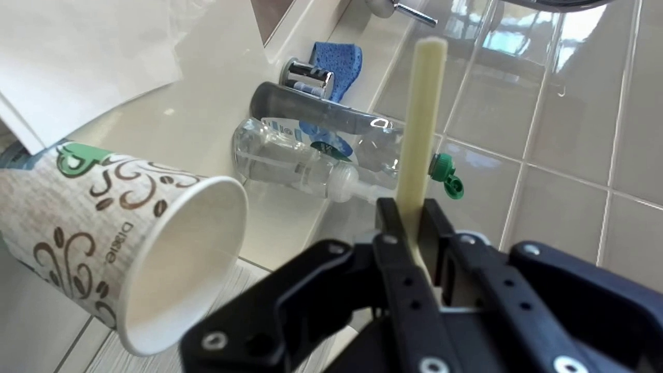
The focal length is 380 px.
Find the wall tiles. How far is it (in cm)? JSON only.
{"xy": [575, 124], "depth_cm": 48.7}
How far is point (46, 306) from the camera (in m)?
0.25
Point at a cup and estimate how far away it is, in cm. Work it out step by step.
Location: (111, 212)
Edge pixels: (96, 317), (132, 156)
Size in pixels = sqrt((132 - 96)**2 + (317 - 156)**2) = 165 px
Actual size ~ 7.3 cm
Distance from the camera = focal length * actual size / size in pixels = 380 * 7.3 / 165 = 16.8 cm
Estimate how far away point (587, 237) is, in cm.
43.3
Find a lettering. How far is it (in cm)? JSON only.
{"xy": [119, 242], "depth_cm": 14.9}
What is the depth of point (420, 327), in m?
0.08
